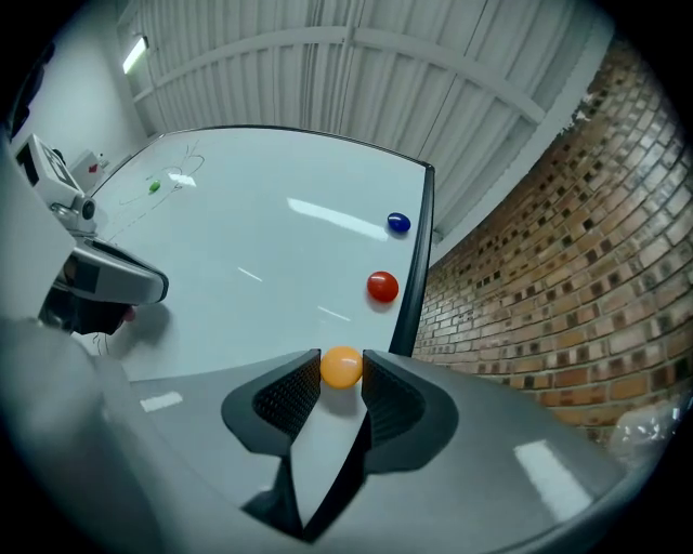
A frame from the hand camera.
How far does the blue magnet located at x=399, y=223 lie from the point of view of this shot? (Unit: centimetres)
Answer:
18.6 cm.
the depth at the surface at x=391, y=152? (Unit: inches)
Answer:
12.2 in.
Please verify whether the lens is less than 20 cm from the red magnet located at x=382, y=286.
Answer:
Yes.
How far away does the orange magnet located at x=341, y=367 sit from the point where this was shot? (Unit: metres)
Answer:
0.110 m.
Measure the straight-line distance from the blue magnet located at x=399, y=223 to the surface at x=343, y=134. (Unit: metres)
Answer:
1.611 m.
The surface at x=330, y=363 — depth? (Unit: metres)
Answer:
0.111 m.
